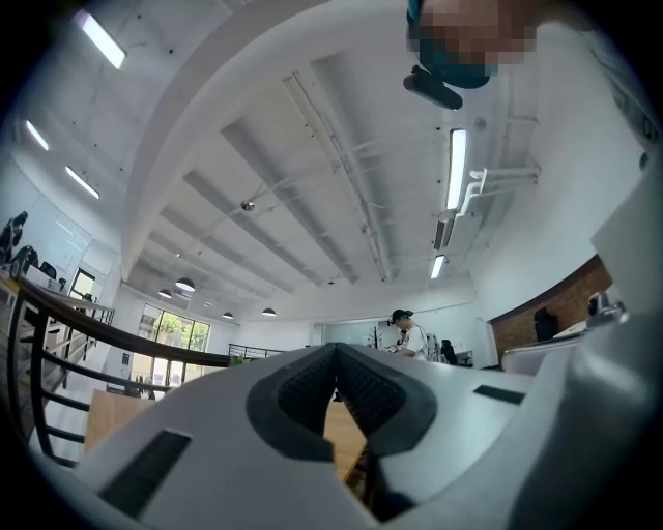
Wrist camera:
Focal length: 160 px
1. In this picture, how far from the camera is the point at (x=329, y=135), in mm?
1633 mm or so.
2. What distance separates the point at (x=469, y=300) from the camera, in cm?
Roughly 411.7 cm from the viewpoint.
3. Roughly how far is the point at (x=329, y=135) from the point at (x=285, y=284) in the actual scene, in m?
Around 5.735 m, point to point.
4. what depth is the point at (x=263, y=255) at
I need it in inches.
179.6 in.
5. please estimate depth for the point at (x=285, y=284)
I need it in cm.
It's roughly 644.0 cm from the lens.
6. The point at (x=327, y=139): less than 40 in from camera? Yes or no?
no
